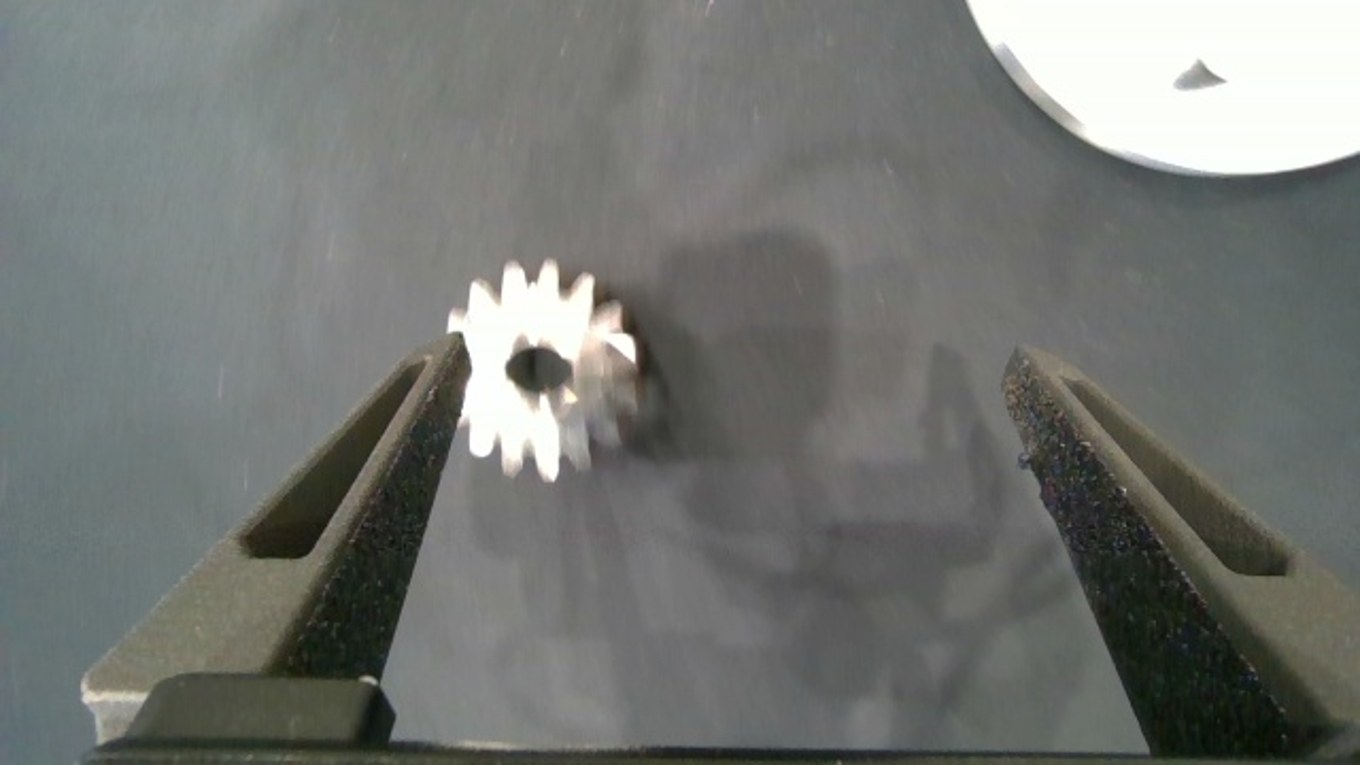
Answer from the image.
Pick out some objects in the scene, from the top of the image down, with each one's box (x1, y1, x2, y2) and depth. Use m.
1. white round disc: [969, 0, 1360, 174], 0.154 m
2. silver metal gear: [448, 259, 642, 482], 0.152 m

